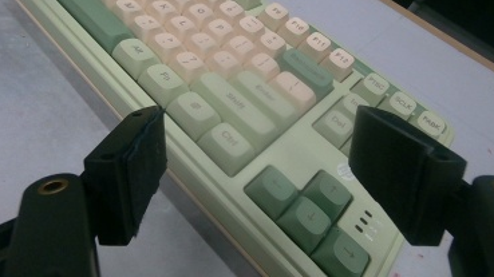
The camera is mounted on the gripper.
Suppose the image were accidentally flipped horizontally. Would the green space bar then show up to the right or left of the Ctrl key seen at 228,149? Right
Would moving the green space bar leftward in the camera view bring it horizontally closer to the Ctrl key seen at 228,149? No
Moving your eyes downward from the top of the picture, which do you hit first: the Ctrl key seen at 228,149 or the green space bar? The green space bar
